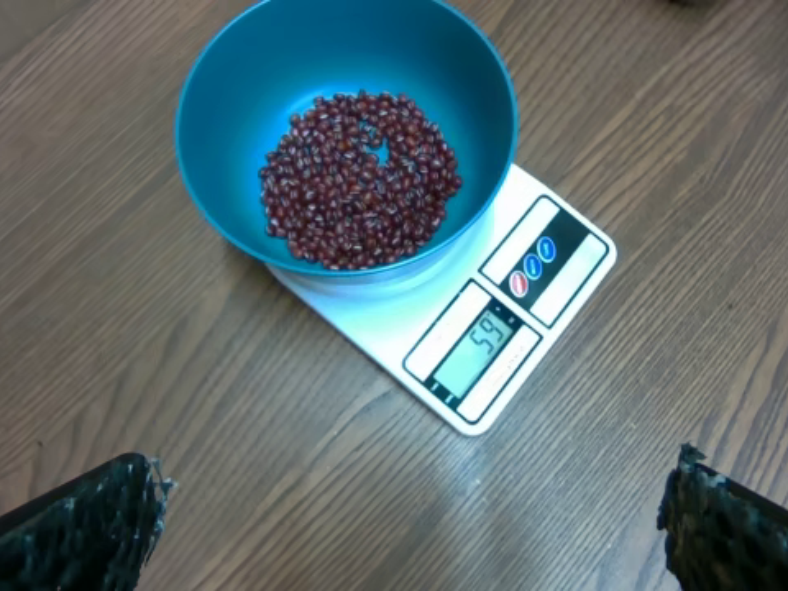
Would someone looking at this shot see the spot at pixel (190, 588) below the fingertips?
Yes
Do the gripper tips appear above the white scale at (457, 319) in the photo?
No
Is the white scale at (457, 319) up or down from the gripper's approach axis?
Down
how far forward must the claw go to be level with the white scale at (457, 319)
20.4 cm
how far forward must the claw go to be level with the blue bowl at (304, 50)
26.7 cm
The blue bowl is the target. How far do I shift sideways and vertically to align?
Left: 6.5 cm and up: 6.5 cm
